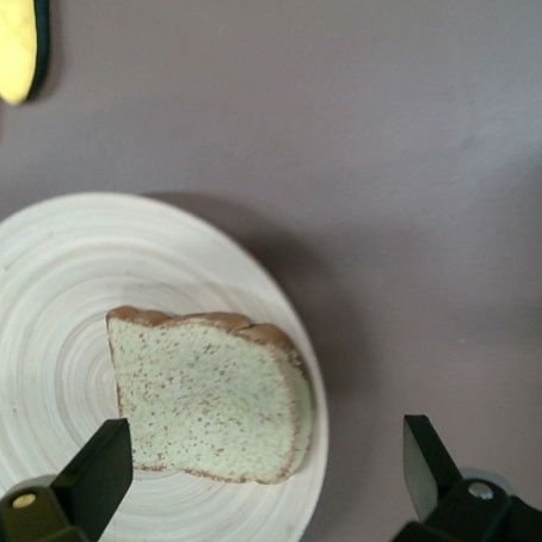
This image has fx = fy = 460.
Input: Please find the distance between the bread and the gripper's fingertips.
Output: It measures 0.139 m.
